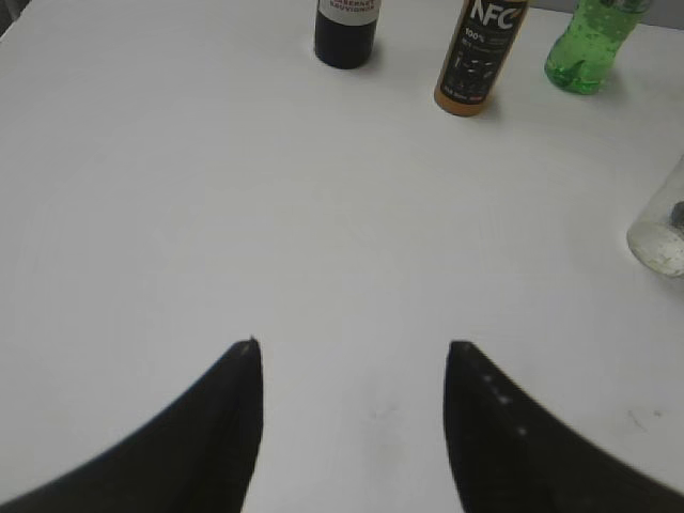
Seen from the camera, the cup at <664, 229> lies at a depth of forty-one centimetres.
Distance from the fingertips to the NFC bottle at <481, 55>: forty-one centimetres.
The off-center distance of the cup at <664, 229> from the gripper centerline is twenty-four centimetres right.
